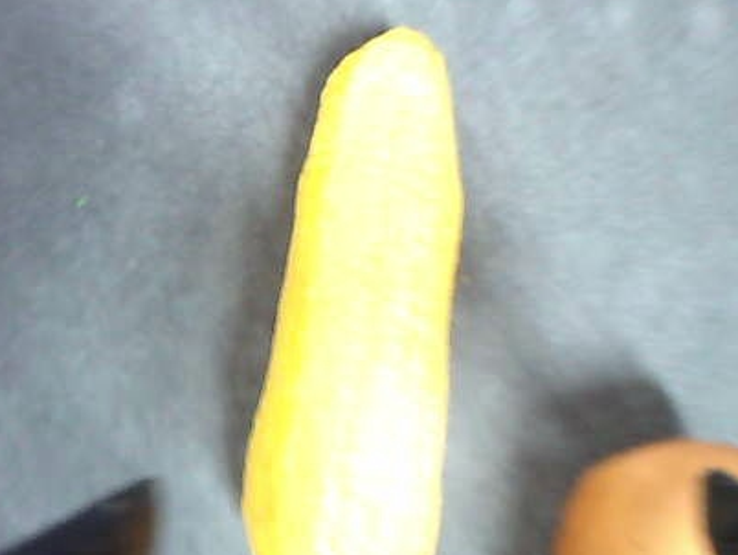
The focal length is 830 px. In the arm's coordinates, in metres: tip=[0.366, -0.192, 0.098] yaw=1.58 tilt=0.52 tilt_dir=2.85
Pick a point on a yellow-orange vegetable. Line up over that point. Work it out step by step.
Yellow-orange vegetable: at (358, 333)
Going straight down, the gripper lands at: (399, 488)
Error right in the picture: about -0.009 m
Error up in the picture: about 0.032 m
Picture right, in the arm's axes = (cos(yaw), sin(yaw)) = (cos(1.58), sin(1.58)) = (-0.009, 1.000)
Picture up, in the arm's axes = (-sin(yaw), cos(yaw)) = (-1.000, -0.009)
Move = error right * picture right + error up * picture up = -0.009 * (-0.009, 1.000) + 0.032 * (-1.000, -0.009) = (-0.032, -0.009) m
Target = tip + move = (0.366, -0.192) + (-0.032, -0.009) = (0.334, -0.201) m
Distance to move = sqrt((-0.032)^2 + (-0.009)^2) = 0.033 m
Lined up before the move (within 0.02 m)? 0.033 >= 0.02, so no
